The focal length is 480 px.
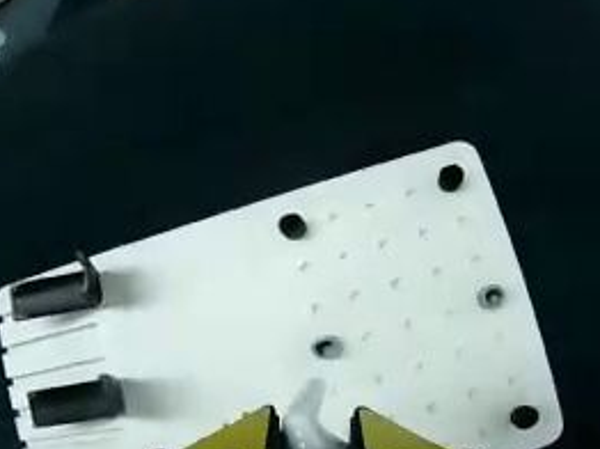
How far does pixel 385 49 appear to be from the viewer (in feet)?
0.859

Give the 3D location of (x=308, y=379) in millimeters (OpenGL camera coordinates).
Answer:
(4, -74, -222)

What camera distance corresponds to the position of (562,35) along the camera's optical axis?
24.5 cm

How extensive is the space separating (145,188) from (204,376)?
0.112m

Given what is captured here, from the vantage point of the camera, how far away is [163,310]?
24.2cm

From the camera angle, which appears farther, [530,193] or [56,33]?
[56,33]

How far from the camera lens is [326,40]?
270 millimetres

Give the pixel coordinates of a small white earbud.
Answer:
[308,420]

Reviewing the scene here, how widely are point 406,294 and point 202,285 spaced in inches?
4.00

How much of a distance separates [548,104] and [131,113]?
247 millimetres

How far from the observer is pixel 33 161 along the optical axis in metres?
0.292

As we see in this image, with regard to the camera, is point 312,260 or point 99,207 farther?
point 99,207

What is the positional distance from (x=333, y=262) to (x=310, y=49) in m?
0.127

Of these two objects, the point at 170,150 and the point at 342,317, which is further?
the point at 170,150

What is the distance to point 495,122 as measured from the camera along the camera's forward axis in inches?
9.46

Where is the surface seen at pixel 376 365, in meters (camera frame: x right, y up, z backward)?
(0.036, -0.066, -0.218)

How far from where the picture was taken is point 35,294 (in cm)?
23.3

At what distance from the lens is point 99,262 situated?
256mm
